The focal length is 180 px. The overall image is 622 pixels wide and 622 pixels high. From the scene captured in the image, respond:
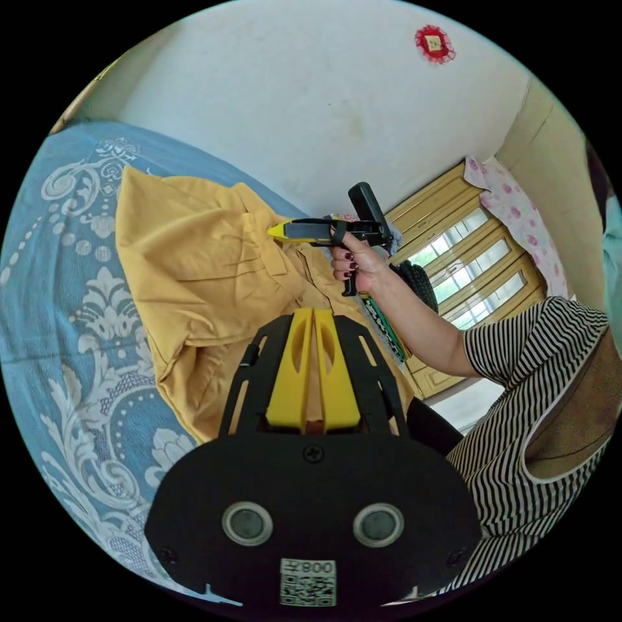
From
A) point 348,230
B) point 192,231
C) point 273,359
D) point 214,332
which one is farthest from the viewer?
point 348,230

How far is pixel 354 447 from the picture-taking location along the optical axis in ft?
0.16

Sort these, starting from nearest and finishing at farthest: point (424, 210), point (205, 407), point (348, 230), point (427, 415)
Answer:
point (205, 407), point (348, 230), point (427, 415), point (424, 210)

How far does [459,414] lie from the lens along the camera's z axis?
1299 mm

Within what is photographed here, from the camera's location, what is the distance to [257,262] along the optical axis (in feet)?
0.84

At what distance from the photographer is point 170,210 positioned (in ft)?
0.54

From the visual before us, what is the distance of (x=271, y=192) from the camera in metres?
0.60

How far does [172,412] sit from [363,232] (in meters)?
0.32

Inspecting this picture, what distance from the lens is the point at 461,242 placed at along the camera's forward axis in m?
1.22

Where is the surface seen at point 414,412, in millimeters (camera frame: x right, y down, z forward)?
(348, 330, 518)

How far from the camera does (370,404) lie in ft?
0.21

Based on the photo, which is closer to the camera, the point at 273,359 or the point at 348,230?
the point at 273,359

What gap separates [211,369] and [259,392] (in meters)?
0.10

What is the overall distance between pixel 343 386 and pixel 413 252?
5.599ft

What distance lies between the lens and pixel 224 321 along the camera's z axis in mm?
155

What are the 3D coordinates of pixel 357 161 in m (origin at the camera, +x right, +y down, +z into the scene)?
(0.231, -0.795, 0.721)

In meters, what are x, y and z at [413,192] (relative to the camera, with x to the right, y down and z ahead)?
(0.936, -1.153, 1.307)

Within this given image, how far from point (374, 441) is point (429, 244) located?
5.867 ft

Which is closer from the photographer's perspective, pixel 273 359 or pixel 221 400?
pixel 273 359

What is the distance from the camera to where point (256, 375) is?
7.6cm

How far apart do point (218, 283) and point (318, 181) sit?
84.9cm

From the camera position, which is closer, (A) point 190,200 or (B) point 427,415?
(A) point 190,200

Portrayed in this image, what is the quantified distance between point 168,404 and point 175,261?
0.14 m
